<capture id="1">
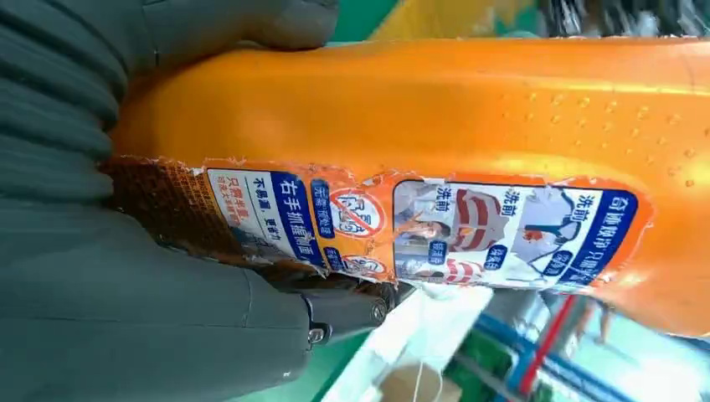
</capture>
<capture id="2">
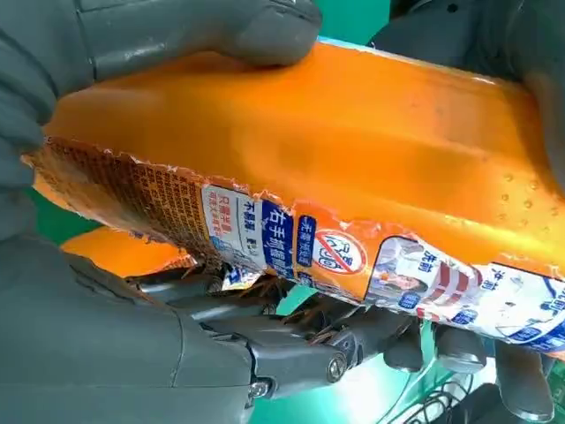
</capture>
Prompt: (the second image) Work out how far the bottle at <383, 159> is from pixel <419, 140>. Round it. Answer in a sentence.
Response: Taking depth into account, the bottle at <383, 159> and pixel <419, 140> are 1 cm apart.

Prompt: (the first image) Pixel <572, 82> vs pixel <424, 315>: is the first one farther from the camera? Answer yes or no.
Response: no

